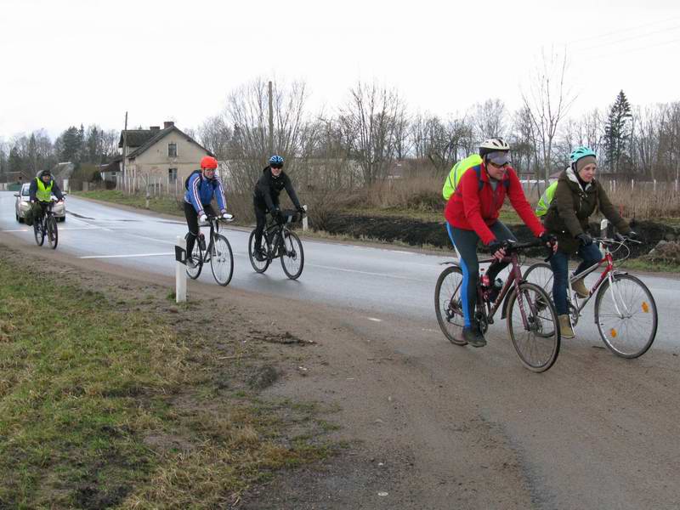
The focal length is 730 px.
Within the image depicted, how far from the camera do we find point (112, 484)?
12.7ft

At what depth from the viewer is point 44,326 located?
802 cm

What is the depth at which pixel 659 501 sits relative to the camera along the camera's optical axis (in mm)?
3727

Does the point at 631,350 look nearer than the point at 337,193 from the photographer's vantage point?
Yes

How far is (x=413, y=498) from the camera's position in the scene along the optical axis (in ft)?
12.5

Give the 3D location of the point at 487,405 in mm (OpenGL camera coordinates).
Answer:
(1075, -1100, -5324)

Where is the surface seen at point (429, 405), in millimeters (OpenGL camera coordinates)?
(658, -1101, -5359)

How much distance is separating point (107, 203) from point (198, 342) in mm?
47987

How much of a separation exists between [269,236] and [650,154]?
5550 centimetres

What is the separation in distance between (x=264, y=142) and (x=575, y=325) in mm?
23601

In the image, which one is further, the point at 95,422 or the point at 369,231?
the point at 369,231

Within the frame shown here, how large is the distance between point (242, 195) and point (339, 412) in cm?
2488

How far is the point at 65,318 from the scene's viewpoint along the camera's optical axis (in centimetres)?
845

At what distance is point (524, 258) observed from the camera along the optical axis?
7.09m

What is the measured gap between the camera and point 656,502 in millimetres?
3719

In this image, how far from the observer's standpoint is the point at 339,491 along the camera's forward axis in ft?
12.7

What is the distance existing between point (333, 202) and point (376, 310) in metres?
18.3

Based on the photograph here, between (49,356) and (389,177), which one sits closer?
(49,356)

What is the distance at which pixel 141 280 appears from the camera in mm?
11688

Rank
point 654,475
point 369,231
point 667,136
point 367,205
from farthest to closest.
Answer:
point 667,136
point 367,205
point 369,231
point 654,475

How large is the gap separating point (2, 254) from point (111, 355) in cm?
1069

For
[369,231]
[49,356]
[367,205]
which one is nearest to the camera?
[49,356]

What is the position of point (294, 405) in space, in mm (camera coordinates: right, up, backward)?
(-333, -1099, -5348)
